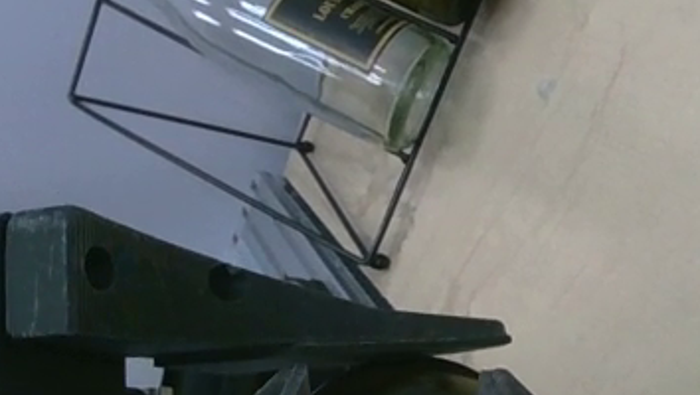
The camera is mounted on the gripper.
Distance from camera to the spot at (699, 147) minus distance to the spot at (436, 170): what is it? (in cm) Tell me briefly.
Close to -20.0 cm.

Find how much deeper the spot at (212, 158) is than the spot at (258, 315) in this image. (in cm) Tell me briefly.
67.0 cm.

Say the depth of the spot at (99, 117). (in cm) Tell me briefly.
The spot at (99, 117) sits about 73.9 cm away.

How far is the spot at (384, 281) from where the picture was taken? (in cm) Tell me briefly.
61.5 cm from the camera.

